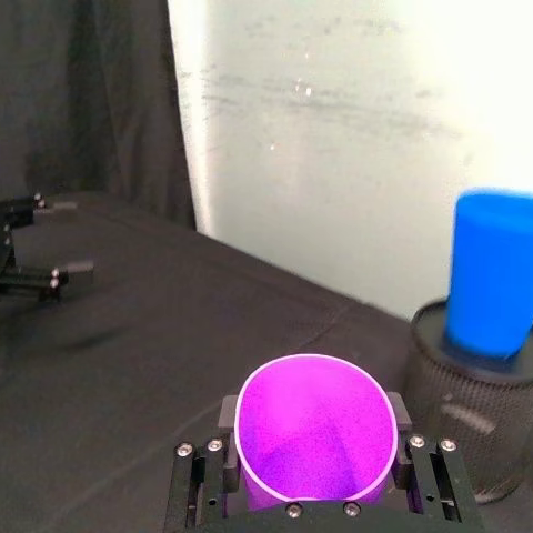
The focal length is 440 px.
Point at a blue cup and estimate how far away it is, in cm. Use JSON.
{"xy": [514, 238], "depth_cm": 21.0}
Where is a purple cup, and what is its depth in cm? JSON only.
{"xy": [314, 424], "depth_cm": 16.9}
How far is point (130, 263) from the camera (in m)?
0.549
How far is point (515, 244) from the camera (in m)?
0.211
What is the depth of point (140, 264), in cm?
54.7
